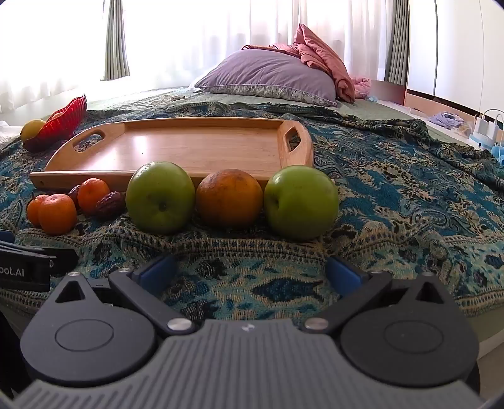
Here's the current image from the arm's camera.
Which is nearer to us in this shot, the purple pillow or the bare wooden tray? bare wooden tray
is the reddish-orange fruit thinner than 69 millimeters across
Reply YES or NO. YES.
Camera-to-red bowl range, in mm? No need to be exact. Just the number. 383
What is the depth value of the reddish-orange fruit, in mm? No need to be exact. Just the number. 164
